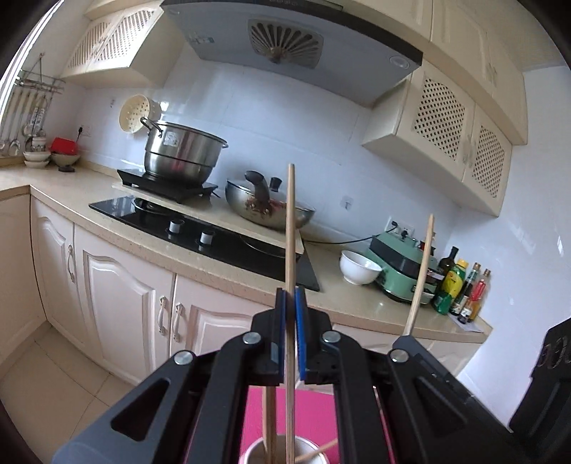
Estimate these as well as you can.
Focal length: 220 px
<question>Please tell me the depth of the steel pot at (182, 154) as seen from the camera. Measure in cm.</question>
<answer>~59.3 centimetres</answer>
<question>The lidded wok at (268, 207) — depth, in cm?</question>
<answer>~59.4 centimetres</answer>
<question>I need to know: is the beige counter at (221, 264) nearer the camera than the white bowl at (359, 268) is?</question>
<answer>yes</answer>
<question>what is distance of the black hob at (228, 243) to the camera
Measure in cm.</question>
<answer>~65.4 centimetres</answer>
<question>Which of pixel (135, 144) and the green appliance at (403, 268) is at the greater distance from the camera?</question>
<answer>pixel (135, 144)</answer>
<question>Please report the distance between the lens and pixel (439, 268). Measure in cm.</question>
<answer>~79.8 centimetres</answer>
